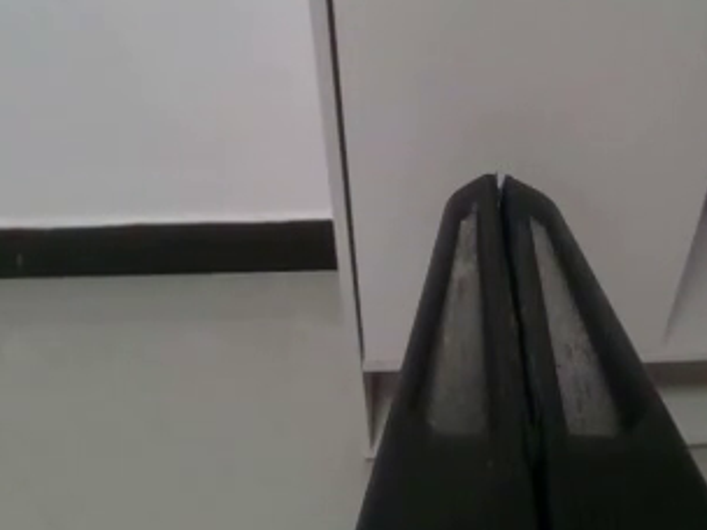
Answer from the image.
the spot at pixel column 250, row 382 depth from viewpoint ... 29 inches
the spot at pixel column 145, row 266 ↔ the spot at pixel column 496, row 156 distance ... 20 inches
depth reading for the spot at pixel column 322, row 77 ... 16 inches
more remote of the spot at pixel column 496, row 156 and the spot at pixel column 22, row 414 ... the spot at pixel column 22, row 414
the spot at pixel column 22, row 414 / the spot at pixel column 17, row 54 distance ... 13 inches
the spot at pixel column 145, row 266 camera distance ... 33 inches
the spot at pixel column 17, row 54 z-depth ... 27 inches
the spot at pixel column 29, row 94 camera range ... 28 inches
